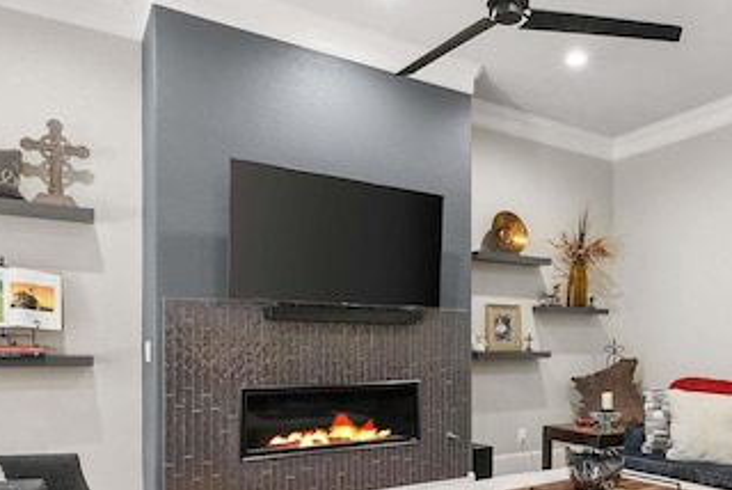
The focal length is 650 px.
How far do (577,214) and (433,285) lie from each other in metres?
1.99

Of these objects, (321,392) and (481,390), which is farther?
(481,390)

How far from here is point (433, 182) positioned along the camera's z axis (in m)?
4.51

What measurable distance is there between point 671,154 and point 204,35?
3633 millimetres

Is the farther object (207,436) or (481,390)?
(481,390)

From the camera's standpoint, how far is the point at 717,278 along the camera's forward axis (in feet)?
15.2

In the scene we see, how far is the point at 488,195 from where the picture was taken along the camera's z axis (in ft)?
17.3

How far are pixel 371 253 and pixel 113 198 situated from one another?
1482 millimetres

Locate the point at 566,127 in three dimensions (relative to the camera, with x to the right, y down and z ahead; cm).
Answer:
(175, -102, 556)

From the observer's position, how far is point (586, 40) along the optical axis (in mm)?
4040

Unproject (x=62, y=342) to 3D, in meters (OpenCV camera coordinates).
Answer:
(-1.61, 0.56, 3.95)

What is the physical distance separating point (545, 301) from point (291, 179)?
251 cm

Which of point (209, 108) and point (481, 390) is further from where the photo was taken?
point (481, 390)

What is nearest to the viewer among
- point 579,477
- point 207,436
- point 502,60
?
point 579,477

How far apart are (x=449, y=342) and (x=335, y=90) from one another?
179cm

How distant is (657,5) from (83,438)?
4.03m

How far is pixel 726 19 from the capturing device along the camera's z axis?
3.64m

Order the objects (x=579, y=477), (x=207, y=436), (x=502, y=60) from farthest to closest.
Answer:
(x=502, y=60), (x=207, y=436), (x=579, y=477)

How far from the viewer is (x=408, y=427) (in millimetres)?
4315

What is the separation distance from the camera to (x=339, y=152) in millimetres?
4272

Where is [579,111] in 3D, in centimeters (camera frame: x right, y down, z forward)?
(175, -108, 520)

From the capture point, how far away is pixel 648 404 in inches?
157

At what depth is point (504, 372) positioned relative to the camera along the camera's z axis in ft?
16.9
